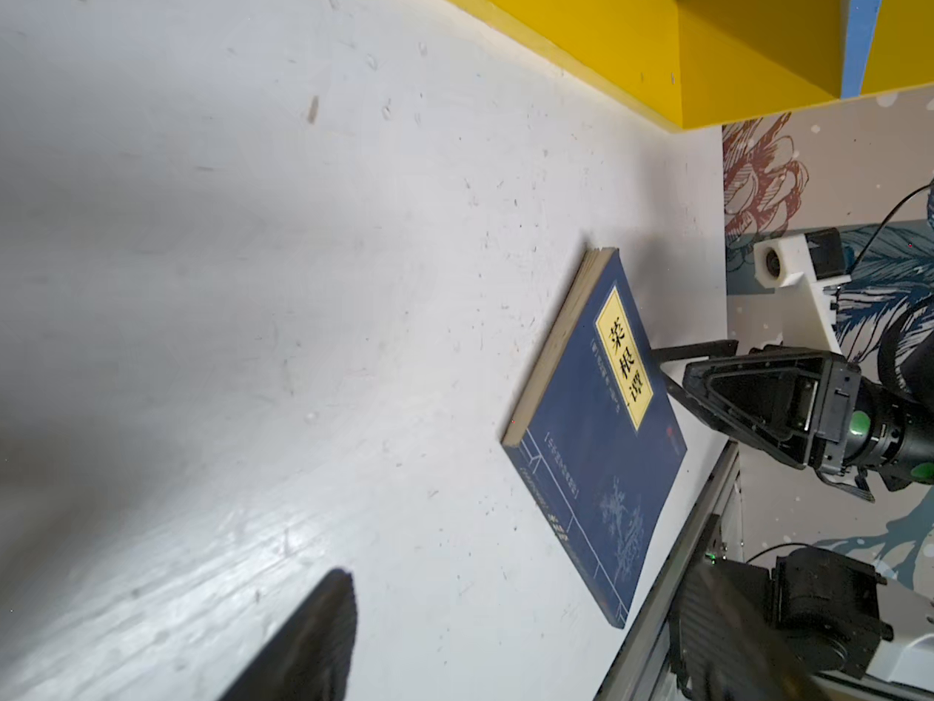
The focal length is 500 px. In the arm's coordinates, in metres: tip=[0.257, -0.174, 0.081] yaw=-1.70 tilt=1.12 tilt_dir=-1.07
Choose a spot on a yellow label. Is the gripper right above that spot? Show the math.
Yellow label: at (612, 325)
Spot straight below the gripper: (281, 529)
Gap right in the image: about 0.197 m
Gap up in the image: about 0.057 m
Image right, in the arm's axes = (cos(yaw), sin(yaw)) = (cos(-1.70), sin(-1.70)) = (-0.129, -0.992)
Image up, in the arm's axes = (-sin(yaw), cos(yaw)) = (0.992, -0.129)
Move = gap right * image right + gap up * image up = 0.197 * (-0.129, -0.992) + 0.057 * (0.992, -0.129) = (0.031, -0.203) m
Target = tip + move = (0.257, -0.174) + (0.031, -0.203) = (0.288, -0.377) m
Length of the move = sqrt(0.031^2 + (-0.203)^2) = 0.205 m
Lined up (within 0.02 m)? 0.205 >= 0.02, so no
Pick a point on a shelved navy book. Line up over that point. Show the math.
Shelved navy book: at (592, 442)
Spot straight below the gripper: (281, 529)
Gap right in the image: about 0.176 m
Gap up in the image: about -0.003 m
Image right, in the arm's axes = (cos(yaw), sin(yaw)) = (cos(-1.70), sin(-1.70)) = (-0.129, -0.992)
Image up, in the arm's axes = (-sin(yaw), cos(yaw)) = (0.992, -0.129)
Move = gap right * image right + gap up * image up = 0.176 * (-0.129, -0.992) + (-0.003) * (0.992, -0.129) = (-0.026, -0.174) m
Target = tip + move = (0.257, -0.174) + (-0.026, -0.174) = (0.231, -0.348) m
Length of the move = sqrt((-0.026)^2 + (-0.174)^2) = 0.176 m
Already lined up (within 0.02 m)? 0.176 >= 0.02, so no
